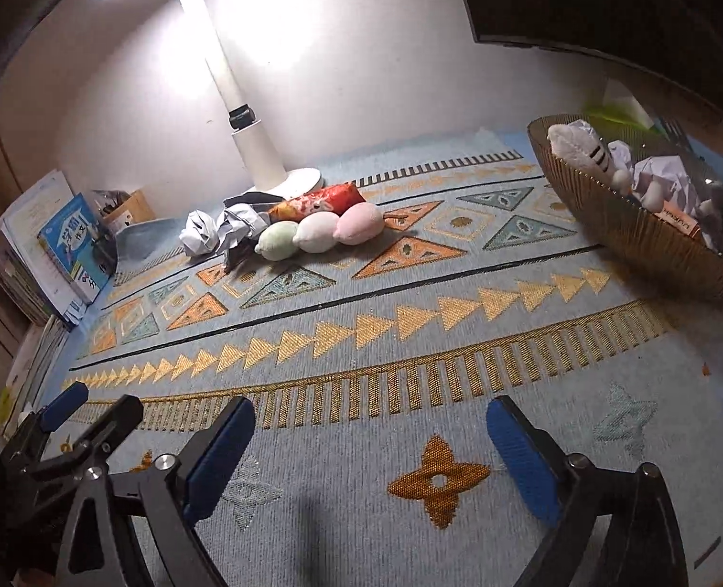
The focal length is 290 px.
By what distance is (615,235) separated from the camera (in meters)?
0.118

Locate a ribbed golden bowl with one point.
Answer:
(642, 235)

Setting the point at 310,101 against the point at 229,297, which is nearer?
the point at 229,297

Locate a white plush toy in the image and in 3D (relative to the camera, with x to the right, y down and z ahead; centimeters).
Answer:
(580, 144), at (11.7, -8.4, 11.2)

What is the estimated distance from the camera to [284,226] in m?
0.245

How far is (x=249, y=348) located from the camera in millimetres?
196

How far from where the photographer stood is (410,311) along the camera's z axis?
0.589 ft

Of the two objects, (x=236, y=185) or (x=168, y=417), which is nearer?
(x=168, y=417)

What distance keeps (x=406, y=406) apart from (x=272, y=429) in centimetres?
7.5

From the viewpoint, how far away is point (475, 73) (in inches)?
12.75

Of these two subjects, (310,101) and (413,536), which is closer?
(413,536)

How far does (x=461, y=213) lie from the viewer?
0.242 meters

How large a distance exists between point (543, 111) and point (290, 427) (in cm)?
53.9

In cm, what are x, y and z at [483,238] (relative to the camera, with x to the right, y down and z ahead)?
(9.3, -4.4, 21.1)

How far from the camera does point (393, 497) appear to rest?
105mm

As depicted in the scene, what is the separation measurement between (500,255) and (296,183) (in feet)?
0.908

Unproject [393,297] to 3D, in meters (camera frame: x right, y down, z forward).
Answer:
(0.021, 0.003, 0.191)

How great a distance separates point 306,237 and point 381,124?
270mm

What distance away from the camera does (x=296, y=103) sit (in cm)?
36.5
